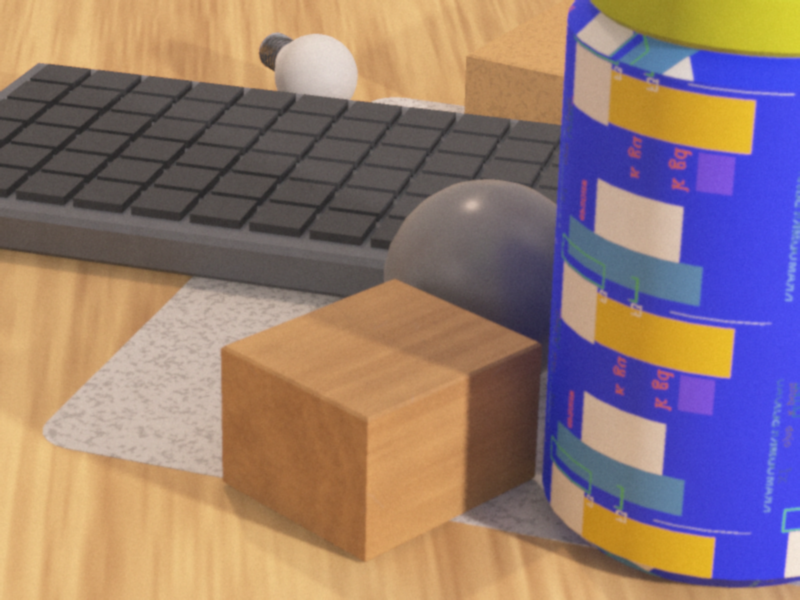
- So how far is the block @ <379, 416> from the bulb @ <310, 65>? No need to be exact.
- In the real scene, the block @ <379, 416> and the bulb @ <310, 65> are separated by 29cm, point to point.
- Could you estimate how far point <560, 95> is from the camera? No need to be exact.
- Seen from the camera, point <560, 95> lies at a depth of 78cm.
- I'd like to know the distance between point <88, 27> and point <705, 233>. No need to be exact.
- Straight-line distance, point <88, 27> to point <705, 233>: 46cm.
